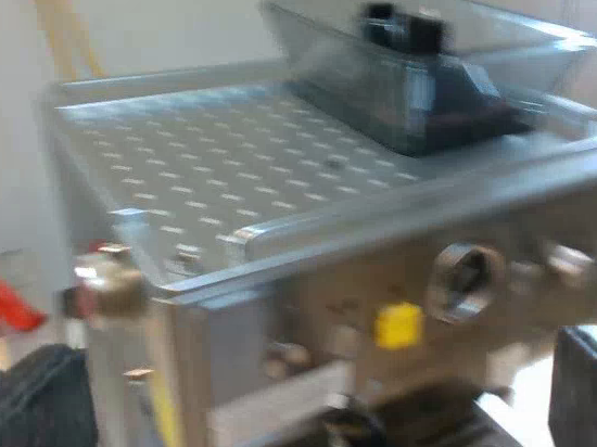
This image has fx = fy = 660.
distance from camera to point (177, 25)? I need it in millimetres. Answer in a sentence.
The camera is 771 mm from point (177, 25).

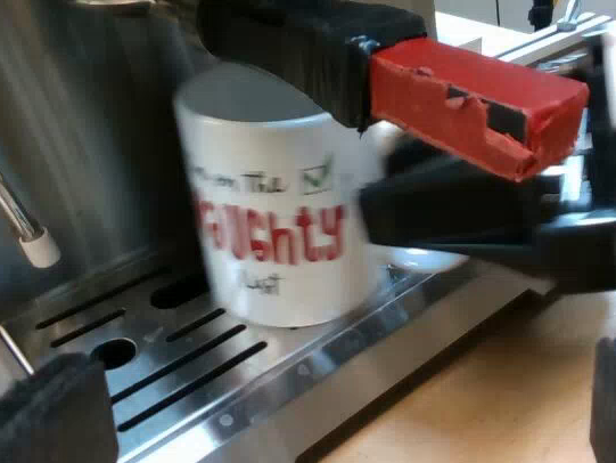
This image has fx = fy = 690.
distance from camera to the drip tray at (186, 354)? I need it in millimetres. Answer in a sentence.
The camera is 287 mm from the drip tray at (186, 354).

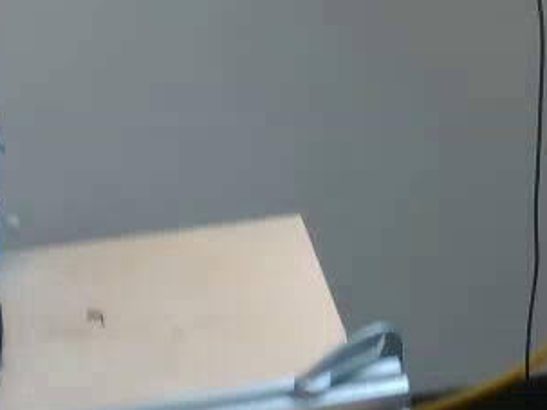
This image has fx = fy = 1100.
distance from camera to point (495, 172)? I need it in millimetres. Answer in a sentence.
The camera is 1373 mm from point (495, 172).

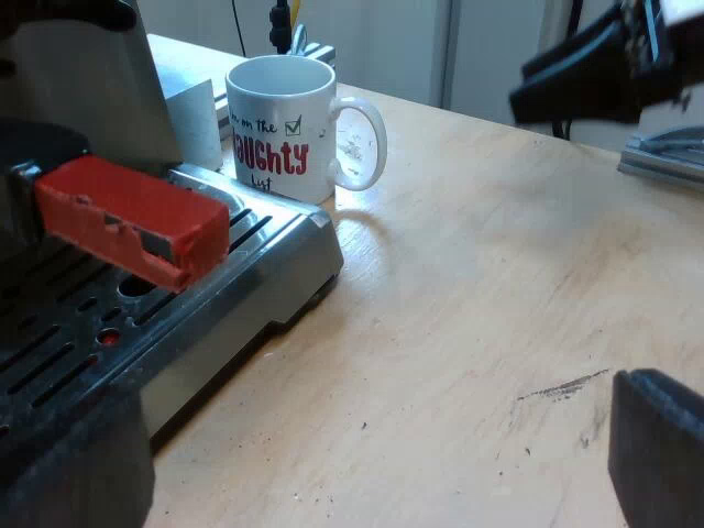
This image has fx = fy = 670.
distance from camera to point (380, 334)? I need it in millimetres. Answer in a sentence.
The camera is 413 mm from point (380, 334).

